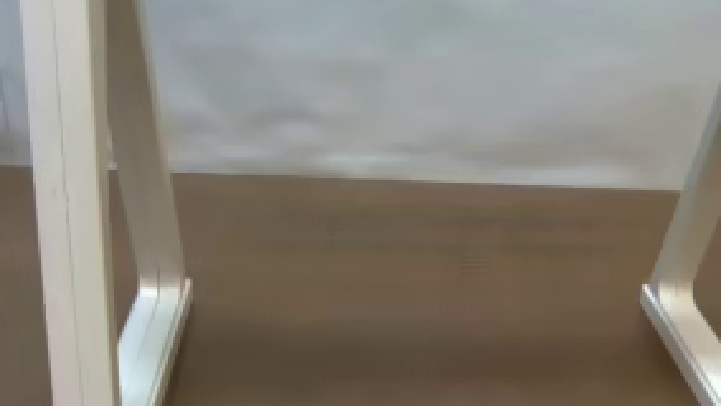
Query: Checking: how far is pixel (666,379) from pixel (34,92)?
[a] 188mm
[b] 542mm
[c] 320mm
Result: c
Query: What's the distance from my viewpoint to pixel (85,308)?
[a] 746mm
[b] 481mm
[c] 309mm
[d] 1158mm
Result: c
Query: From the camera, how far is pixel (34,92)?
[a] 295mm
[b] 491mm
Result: a
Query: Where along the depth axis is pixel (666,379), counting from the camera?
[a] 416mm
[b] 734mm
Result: a
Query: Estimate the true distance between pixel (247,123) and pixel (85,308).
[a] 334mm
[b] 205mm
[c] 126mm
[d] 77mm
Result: a
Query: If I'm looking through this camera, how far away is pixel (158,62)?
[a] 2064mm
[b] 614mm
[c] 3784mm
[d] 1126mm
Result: b
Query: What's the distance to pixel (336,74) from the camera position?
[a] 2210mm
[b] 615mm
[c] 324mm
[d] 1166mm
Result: b
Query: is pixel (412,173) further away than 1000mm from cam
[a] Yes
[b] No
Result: b
